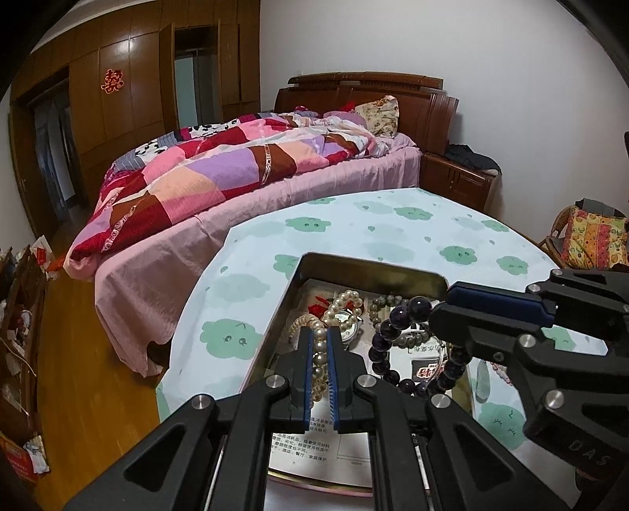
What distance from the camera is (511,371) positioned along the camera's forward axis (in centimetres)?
6.3

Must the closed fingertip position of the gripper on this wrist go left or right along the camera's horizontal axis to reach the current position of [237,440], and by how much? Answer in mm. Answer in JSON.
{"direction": "left", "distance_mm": 21}

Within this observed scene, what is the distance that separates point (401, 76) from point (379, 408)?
2144mm

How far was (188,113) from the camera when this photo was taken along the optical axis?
277.3 centimetres

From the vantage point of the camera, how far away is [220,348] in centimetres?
19.5

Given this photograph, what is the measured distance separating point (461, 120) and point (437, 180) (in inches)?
23.91

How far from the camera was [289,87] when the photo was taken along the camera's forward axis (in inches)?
93.43

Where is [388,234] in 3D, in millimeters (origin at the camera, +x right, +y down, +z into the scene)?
(106, -54, 349)

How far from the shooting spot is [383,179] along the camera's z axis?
1242mm

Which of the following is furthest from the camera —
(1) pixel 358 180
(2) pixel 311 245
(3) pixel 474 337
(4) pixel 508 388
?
(1) pixel 358 180

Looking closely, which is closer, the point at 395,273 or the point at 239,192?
the point at 395,273

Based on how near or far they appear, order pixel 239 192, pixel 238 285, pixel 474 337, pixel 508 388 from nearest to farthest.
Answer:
pixel 474 337 → pixel 508 388 → pixel 238 285 → pixel 239 192

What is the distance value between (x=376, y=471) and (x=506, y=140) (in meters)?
2.030

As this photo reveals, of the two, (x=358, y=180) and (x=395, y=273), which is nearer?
(x=395, y=273)

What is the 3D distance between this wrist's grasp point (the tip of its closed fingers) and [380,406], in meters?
0.069

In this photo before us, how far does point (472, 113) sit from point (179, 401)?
83.58 inches

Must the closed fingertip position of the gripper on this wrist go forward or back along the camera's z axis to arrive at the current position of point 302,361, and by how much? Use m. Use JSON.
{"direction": "back", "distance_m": 0.041}

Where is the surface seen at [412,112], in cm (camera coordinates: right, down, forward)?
(70.9, -117.3, 140.8)

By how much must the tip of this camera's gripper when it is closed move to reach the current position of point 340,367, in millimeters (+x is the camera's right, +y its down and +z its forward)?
(9, 2, -42)

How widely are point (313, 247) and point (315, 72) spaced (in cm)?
276.1

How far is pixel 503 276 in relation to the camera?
0.920 ft

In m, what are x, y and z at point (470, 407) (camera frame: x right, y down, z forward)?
(0.102, 0.091, 0.119)

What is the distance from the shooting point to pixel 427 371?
0.183m

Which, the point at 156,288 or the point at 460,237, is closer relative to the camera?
the point at 460,237

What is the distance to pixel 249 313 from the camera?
230 millimetres

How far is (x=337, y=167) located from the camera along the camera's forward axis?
1.073 metres

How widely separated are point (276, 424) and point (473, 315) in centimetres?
8.6
